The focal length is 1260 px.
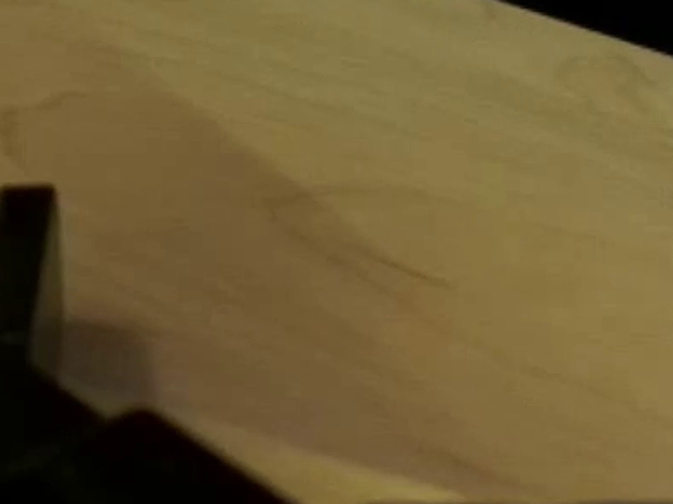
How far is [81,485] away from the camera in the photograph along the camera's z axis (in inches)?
3.59

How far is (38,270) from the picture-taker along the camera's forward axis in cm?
13.2

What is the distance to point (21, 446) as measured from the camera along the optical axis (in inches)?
3.87

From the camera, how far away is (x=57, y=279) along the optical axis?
14.4cm
